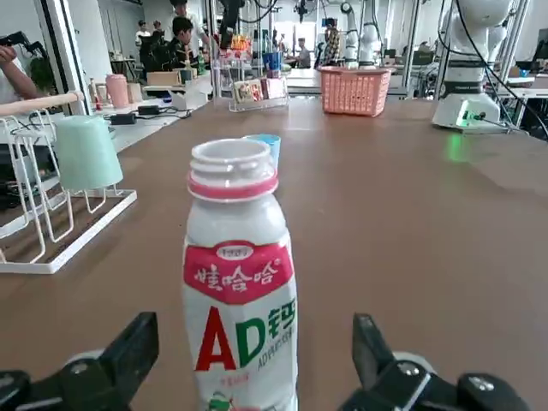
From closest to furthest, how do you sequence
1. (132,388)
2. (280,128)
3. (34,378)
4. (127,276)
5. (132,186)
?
1. (132,388)
2. (34,378)
3. (127,276)
4. (132,186)
5. (280,128)

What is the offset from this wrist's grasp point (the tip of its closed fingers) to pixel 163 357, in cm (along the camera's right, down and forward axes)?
(-8.8, 7.6, 12.7)

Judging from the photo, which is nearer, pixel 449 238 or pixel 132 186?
pixel 449 238

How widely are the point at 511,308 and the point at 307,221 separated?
270 mm

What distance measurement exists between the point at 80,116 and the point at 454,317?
1.625 ft

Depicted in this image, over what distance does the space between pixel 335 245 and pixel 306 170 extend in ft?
0.994

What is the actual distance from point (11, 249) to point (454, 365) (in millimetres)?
532

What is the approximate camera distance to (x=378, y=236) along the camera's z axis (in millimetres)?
465

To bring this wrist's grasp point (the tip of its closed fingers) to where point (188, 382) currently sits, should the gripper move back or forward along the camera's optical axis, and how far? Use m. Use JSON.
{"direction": "forward", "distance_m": 0.106}

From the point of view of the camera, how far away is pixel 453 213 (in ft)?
1.731

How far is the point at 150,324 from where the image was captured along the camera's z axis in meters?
0.132

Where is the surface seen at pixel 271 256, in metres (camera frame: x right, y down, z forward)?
(-0.002, 0.020, 0.145)

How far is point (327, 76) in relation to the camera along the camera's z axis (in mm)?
1313

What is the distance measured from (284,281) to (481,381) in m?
0.083

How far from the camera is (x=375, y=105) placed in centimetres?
127.9

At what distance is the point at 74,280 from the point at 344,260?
0.320 metres

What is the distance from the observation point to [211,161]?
0.135 metres

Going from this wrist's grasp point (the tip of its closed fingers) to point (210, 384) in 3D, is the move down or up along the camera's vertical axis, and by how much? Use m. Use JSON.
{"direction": "down", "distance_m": 0.036}

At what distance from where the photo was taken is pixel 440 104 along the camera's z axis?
1.109m

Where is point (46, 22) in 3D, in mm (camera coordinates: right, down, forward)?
(-407, -334, 587)

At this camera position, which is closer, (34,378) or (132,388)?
(132,388)

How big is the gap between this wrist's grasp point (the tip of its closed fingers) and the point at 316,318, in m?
0.183

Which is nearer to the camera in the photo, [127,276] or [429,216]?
[127,276]

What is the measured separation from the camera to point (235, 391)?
0.163m

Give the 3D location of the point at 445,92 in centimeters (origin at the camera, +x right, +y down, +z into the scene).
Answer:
(55.9, -38.6, 108.3)

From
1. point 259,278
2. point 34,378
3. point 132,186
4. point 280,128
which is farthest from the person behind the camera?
point 280,128

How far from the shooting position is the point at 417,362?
0.320 feet
